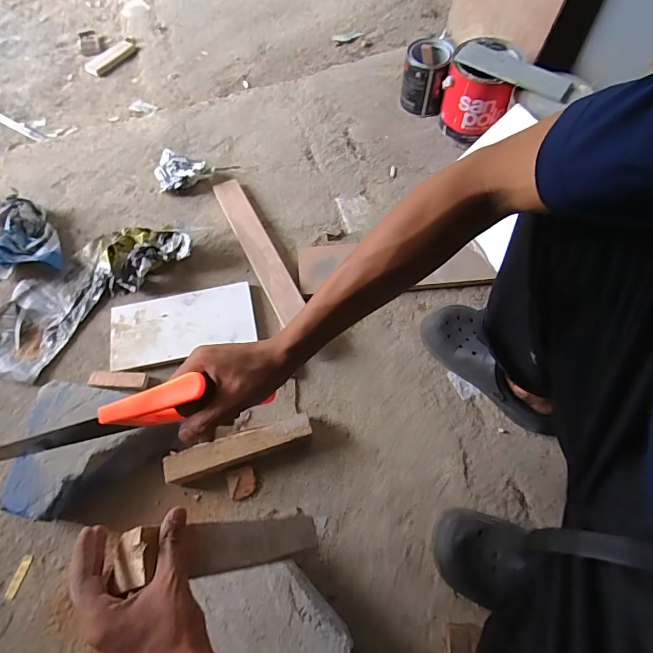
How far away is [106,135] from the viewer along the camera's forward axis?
3.339ft

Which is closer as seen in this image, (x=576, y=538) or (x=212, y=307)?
(x=576, y=538)

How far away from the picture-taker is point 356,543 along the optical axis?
63.3cm

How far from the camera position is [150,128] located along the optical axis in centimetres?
103.1

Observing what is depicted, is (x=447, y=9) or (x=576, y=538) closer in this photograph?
(x=576, y=538)

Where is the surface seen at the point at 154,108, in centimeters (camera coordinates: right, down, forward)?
(-45.7, -58.0, 108.7)

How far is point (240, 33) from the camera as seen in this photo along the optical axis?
1247 mm

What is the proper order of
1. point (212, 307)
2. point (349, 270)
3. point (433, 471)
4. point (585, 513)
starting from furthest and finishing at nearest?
point (212, 307)
point (433, 471)
point (585, 513)
point (349, 270)

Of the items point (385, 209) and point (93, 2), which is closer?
point (385, 209)

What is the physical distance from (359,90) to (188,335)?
805mm

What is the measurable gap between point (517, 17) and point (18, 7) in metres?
1.53

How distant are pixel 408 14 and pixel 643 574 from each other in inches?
61.15

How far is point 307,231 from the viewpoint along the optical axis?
35.15 inches

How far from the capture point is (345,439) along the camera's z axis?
0.70m

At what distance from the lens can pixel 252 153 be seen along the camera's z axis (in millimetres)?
998

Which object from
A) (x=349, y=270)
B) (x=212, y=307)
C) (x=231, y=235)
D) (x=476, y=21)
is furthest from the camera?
(x=476, y=21)

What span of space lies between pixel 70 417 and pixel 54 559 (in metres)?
0.22

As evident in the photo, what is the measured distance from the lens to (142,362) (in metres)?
0.75

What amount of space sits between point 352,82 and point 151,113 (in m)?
0.54

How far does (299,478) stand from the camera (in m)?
0.67

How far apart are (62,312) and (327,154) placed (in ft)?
2.22

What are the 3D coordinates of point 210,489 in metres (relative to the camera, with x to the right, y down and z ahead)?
(-0.189, 0.265, 0.666)

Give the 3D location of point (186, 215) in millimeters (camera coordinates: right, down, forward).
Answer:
(-313, -249, 917)
